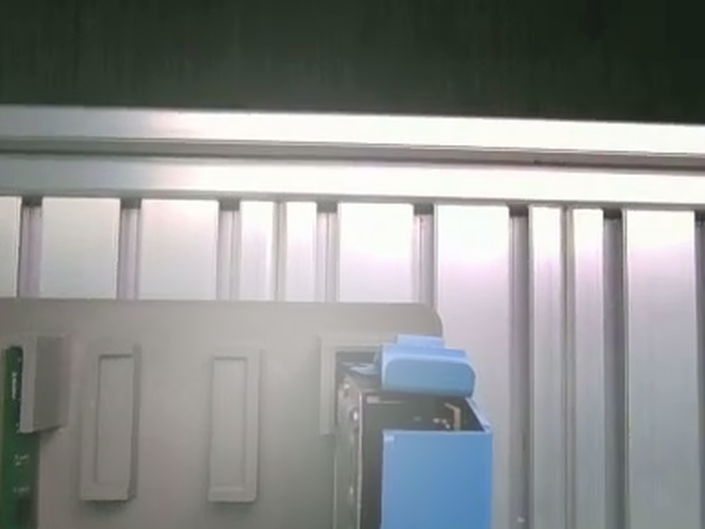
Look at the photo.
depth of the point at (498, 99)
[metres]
about 1.145 m
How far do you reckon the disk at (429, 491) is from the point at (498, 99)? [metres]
about 1.084 m
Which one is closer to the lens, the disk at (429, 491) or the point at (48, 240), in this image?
the disk at (429, 491)
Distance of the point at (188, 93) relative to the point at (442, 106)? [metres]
about 0.401 m
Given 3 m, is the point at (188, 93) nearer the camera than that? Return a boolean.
true
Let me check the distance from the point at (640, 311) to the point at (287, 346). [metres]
about 0.145 m
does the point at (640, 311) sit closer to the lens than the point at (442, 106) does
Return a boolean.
true
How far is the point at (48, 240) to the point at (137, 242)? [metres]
about 0.034 m
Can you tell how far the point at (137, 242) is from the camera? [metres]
about 0.291 m
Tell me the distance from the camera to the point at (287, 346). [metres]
about 0.277 m
